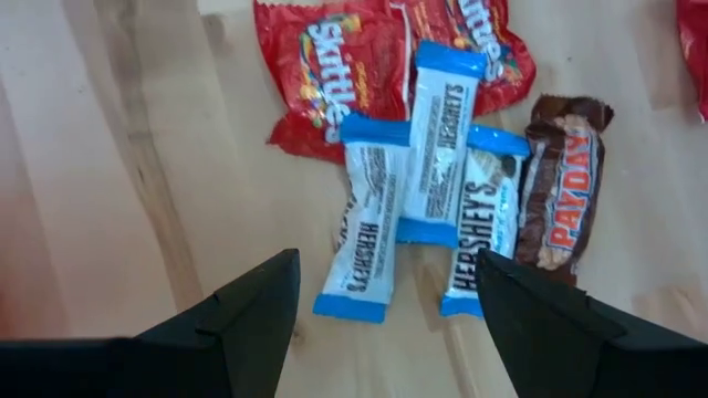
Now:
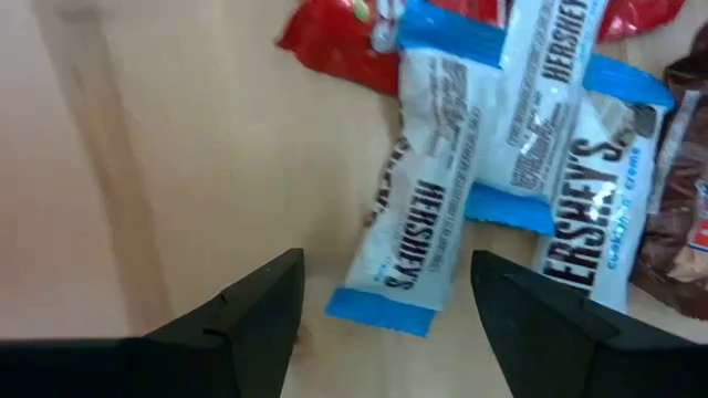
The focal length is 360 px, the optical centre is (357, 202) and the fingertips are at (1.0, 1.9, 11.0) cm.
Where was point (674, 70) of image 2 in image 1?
[529, 130]
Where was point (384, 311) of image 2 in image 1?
[350, 307]
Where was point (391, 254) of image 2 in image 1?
[350, 269]
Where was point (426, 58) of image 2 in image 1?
[358, 148]
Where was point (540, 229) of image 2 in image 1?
[450, 244]
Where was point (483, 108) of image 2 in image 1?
[398, 173]
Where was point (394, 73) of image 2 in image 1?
[342, 156]
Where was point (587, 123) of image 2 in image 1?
[473, 171]
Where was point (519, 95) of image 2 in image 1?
[423, 160]
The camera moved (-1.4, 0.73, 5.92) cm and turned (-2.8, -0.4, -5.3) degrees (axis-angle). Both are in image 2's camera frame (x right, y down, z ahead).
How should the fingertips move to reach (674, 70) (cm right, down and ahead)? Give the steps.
Same point in image 1: (529, 130)
Lens distortion: small
Without the rotation = (529, 130) rotated by (2.8, 0.4, 5.3) degrees = (541, 128)
Parallax in x = 541 − 674 = -133 px
Pixels from centre = 541 − 357 = 184 px
Depth = (focal length × move right − pixels from centre × move ahead) / parallax = (360 × (-1.4) − 184 × 5.92) / (-133) = (-504 − 1089.28) / (-133) = -1593.28 / (-133) = 12.0 cm
Right of the camera ≈ 10.7 cm
Down from the camera ≈ -4.5 cm
Offset = (right, down, depth) − fingertips = (10.7, -4.5, 12.0) − (1.0, 1.9, 11.0) = (9.7, -6.4, 1.0) cm
If I closed now, would that point be between the fingertips? no
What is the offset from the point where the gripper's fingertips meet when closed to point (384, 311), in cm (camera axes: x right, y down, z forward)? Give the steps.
Same point in image 1: (350, 307)
Lens distortion: small
Without the rotation = (350, 307) rotated by (2.8, 0.4, 5.3) degrees = (344, 287)
Parallax in x = 344 − 384 = -40 px
Pixels from centre = 344 − 357 = -13 px
Depth = (focal length × move right − pixels from centre × move ahead) / parallax = (360 × (-1.4) − (-13) × 5.92) / (-40) = (-504 − (-76.96)) / (-40) = -427.04 / (-40) = 10.7 cm
Right of the camera = (x − centre x) × depth / focal length = (384 − 357) × 10.7 / 360 = 0.8 cm
Down from the camera = (y − centre y) × depth / focal length = (311 − 202) × 10.7 / 360 = 3.2 cm
Offset = (right, down, depth) − fingertips = (0.8, 3.2, 10.7) − (1.0, 1.9, 11.0) = (-0.2, 1.3, -0.3) cm
If I closed now, would that point be between the fingertips? maybe
